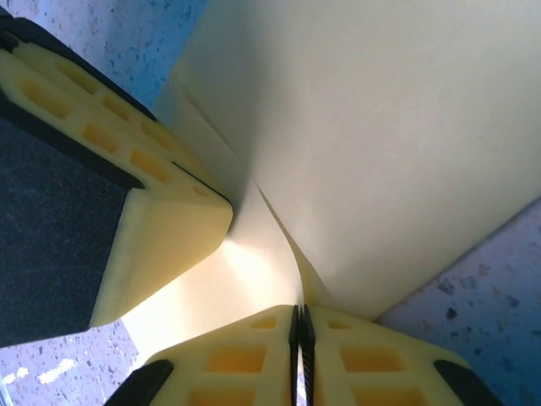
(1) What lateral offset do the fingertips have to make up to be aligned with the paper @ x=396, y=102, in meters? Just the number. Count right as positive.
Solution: 0.020
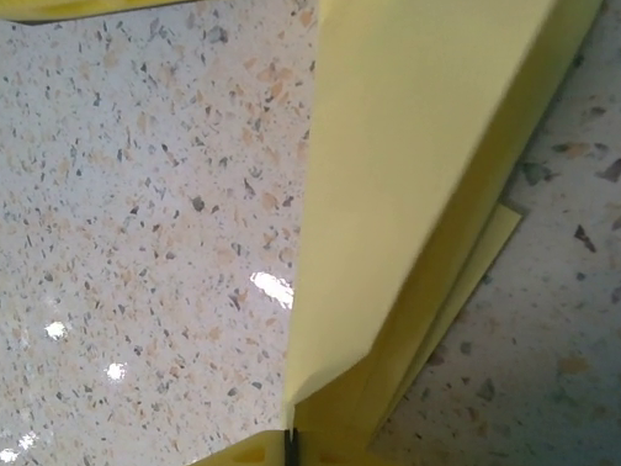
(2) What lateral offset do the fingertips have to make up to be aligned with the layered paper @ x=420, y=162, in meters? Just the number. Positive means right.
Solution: 0.020
